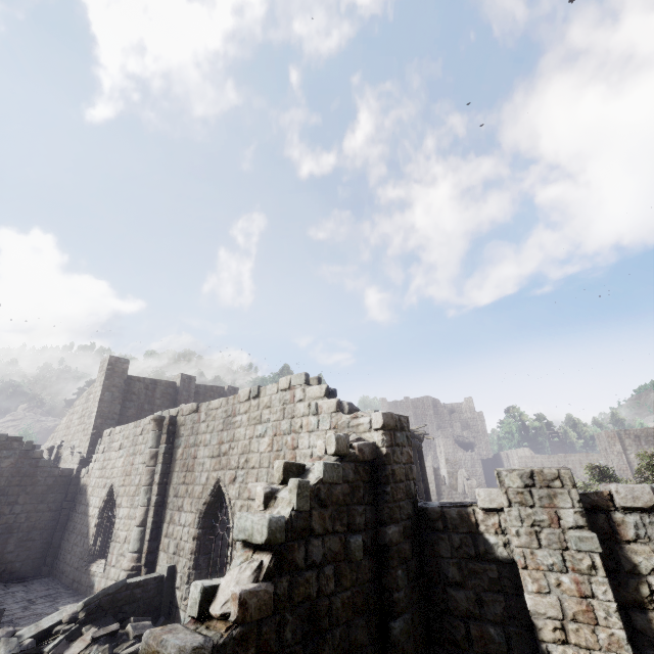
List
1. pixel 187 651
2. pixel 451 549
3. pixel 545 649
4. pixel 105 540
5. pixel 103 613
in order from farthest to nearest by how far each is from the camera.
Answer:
pixel 105 540 → pixel 103 613 → pixel 451 549 → pixel 545 649 → pixel 187 651

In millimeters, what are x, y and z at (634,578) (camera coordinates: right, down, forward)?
(5238, 4297, 5578)

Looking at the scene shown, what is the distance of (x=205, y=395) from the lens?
26438 millimetres

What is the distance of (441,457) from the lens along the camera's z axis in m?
59.1

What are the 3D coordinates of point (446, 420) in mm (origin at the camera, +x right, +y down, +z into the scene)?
(24961, 19605, 68562)

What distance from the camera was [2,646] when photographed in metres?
7.50

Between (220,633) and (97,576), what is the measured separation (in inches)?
558

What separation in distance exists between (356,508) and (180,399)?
2141cm

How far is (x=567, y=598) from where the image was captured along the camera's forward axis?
18.2 ft

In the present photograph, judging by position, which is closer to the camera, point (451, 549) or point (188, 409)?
point (451, 549)

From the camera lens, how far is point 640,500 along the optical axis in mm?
5844

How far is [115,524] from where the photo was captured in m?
13.9

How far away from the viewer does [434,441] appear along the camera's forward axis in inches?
2628

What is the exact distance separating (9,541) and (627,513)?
24.1 metres

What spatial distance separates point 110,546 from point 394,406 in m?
62.8

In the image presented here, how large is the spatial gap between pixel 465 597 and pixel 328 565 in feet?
10.6

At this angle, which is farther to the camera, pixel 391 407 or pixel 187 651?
pixel 391 407

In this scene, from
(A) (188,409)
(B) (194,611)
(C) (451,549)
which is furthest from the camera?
(A) (188,409)

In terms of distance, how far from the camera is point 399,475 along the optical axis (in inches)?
282

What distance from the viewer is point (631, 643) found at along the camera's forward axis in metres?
5.34

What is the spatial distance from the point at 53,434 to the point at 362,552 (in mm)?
27858

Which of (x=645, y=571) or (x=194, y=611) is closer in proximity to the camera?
(x=194, y=611)

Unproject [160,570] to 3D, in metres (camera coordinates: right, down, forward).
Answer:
(-5.34, 7.84, 10.52)
